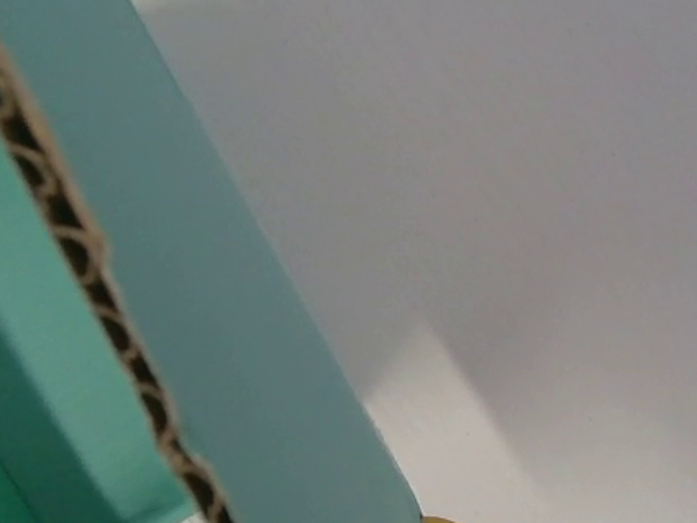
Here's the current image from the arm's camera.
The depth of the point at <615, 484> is 0.206 meters.
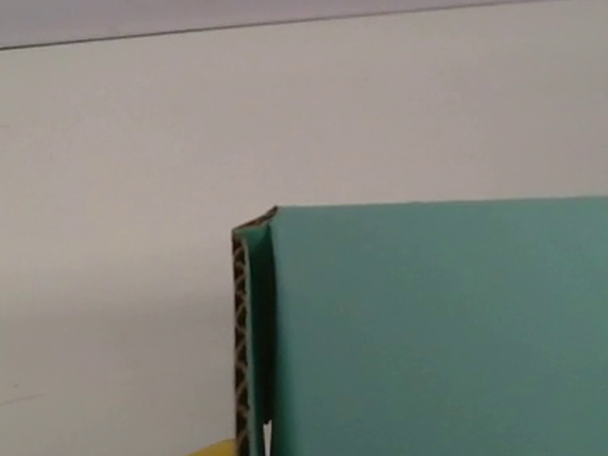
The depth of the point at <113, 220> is 0.281 meters.
